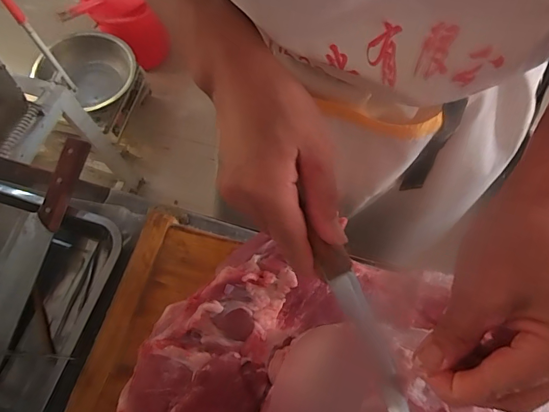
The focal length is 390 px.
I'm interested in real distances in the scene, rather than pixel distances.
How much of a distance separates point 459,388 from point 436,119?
239 mm

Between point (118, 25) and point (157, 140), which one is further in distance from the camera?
point (157, 140)

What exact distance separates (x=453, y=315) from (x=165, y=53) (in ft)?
6.005

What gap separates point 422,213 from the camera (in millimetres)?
568

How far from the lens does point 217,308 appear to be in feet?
1.220

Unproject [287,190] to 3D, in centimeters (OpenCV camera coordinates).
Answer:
(0.8, -1.0, 24.8)

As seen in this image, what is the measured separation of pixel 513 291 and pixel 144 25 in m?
1.728

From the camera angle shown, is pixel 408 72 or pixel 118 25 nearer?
pixel 408 72

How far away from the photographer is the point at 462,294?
237 mm

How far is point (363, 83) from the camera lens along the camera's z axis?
0.356 m

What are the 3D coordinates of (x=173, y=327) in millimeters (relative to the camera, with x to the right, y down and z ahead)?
(-102, 122, 389)

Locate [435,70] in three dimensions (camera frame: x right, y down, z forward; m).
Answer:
(0.120, -0.101, 0.293)

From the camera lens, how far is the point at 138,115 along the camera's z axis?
169.2 cm

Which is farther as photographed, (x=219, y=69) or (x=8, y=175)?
(x=8, y=175)

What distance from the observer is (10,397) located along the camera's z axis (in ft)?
1.458

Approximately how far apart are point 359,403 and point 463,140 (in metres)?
0.311

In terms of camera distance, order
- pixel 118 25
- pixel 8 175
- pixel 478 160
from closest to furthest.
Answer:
pixel 478 160
pixel 8 175
pixel 118 25

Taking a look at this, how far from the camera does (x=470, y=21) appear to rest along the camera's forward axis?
268mm

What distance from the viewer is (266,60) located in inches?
10.10

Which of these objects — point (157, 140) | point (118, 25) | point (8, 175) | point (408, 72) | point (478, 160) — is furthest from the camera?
point (157, 140)

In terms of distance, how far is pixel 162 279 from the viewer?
45.2cm

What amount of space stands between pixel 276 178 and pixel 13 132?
3.118ft

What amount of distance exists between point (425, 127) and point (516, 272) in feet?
0.639
